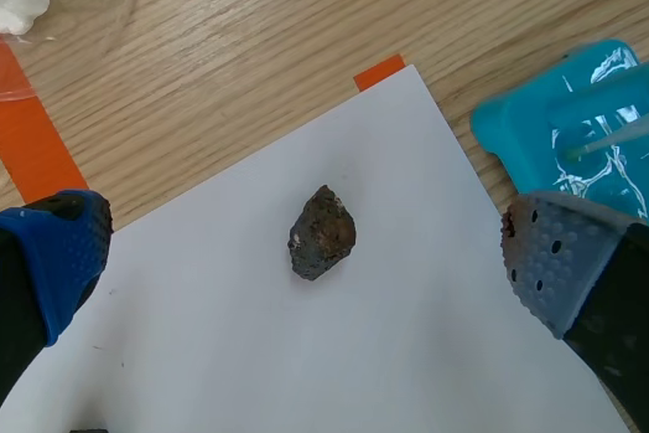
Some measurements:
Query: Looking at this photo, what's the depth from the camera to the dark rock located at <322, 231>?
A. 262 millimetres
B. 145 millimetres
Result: B. 145 millimetres
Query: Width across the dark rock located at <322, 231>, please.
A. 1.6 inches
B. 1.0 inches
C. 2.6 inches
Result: B. 1.0 inches
